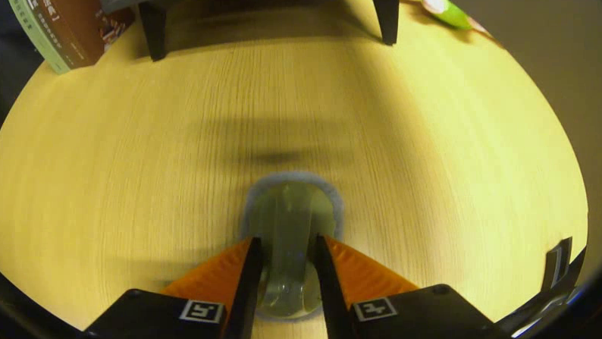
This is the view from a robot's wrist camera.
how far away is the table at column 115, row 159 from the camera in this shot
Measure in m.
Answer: Roughly 0.200 m.
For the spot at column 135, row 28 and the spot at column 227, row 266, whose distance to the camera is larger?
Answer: The spot at column 135, row 28.
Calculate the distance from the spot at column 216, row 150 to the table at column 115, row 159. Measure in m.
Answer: Roughly 0.113 m.
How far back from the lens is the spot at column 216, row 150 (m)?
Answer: Roughly 0.206 m.
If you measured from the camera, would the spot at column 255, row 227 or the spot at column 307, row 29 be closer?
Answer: The spot at column 255, row 227.
